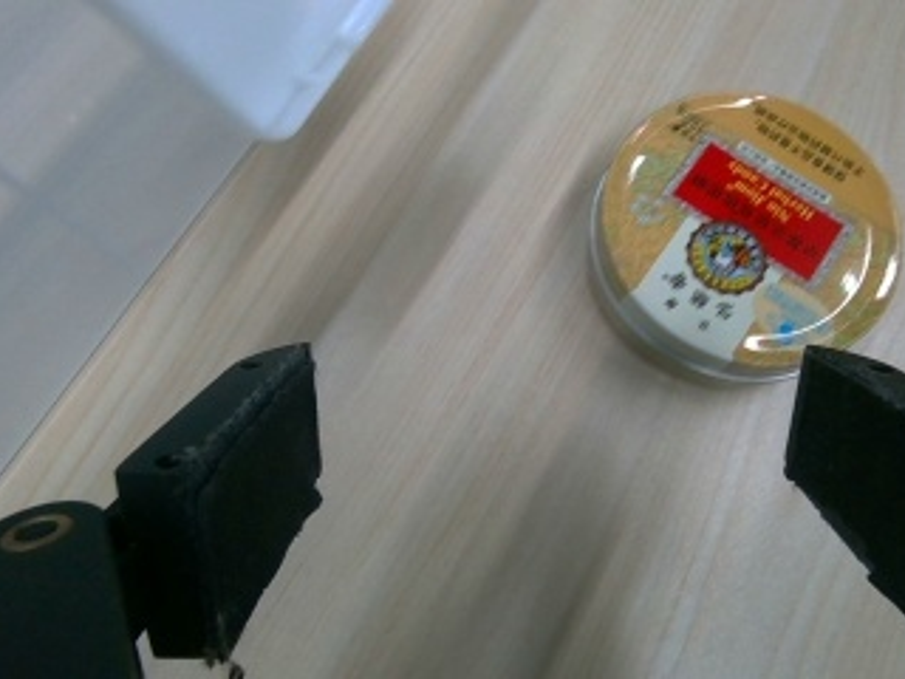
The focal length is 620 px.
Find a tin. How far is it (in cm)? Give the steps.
Pixel: (745, 236)
Opposite edges: (592, 237), (897, 237)
Apparent size = 897 - 592 = 305 px
Real size ~ 7.0 cm
Distance = focal length * real size / apparent size = 620 * 7.0 / 305 = 14.2 cm
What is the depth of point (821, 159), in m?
0.145
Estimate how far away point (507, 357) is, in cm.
15.3
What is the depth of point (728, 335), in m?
0.132
